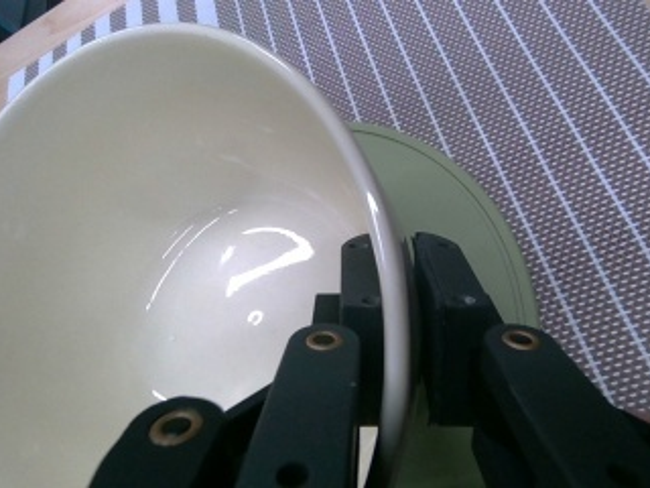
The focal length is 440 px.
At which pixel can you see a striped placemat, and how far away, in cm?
(620, 153), 12.7 cm

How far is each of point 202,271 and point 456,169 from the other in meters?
0.105

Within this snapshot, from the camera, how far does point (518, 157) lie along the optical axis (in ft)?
0.458

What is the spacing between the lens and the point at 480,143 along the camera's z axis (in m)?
0.147

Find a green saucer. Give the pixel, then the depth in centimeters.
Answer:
(460, 218), 13.7 centimeters

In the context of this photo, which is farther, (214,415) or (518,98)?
(518,98)

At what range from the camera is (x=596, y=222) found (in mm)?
124

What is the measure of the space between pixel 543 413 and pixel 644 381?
0.080 metres

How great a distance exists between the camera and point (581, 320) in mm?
118

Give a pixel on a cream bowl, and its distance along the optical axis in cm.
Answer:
[153, 253], 18.6 cm

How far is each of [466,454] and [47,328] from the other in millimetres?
158

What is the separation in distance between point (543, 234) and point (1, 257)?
0.618 ft

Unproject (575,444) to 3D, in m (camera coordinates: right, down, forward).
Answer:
(0.029, 0.023, 0.048)

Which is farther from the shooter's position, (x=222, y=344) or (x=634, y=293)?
(x=222, y=344)

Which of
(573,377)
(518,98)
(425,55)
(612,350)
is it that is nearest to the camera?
(573,377)

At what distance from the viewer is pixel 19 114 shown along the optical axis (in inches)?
5.78

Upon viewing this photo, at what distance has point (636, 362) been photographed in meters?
0.109

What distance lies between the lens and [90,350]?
0.592 ft

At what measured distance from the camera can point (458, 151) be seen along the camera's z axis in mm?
149

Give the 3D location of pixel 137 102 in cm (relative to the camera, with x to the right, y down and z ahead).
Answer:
(-6.2, -4.7, 15.2)
